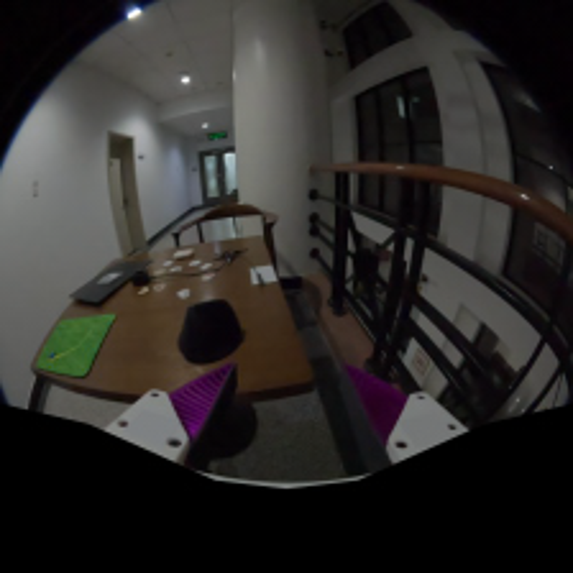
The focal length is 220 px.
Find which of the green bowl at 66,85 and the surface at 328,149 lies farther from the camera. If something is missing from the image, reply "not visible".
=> not visible
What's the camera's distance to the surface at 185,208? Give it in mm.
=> 5655 millimeters
